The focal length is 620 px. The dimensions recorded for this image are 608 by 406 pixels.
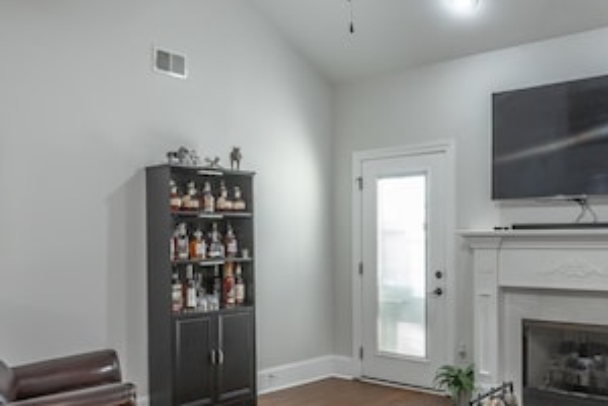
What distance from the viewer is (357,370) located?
19.1ft

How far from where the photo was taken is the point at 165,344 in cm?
453

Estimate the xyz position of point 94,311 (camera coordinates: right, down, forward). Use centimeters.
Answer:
(-142, 76, 445)

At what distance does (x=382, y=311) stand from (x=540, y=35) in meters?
2.73

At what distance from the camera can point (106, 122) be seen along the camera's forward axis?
4.60m

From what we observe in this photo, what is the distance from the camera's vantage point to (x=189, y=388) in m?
4.57

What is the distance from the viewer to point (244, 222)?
5.23 meters

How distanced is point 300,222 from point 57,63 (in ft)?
8.05

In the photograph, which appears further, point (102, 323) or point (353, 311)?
point (353, 311)

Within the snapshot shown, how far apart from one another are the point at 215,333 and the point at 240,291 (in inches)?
19.1

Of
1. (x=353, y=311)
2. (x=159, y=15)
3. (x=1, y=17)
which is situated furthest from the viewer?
(x=353, y=311)

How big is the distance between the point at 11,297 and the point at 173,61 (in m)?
2.06

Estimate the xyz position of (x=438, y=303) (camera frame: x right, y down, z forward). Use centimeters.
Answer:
(118, 88, 526)

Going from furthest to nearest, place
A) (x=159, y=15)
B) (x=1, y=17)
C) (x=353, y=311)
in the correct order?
(x=353, y=311) → (x=159, y=15) → (x=1, y=17)

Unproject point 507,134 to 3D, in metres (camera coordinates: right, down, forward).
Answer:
(1.61, -0.53, 4.76)

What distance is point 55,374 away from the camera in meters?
3.60

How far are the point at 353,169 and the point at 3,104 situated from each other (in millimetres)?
2995

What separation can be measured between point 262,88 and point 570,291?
3.09m

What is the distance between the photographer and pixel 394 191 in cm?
567

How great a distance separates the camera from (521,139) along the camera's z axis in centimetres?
467

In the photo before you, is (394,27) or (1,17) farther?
(394,27)

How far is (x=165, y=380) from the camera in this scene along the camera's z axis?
452 centimetres
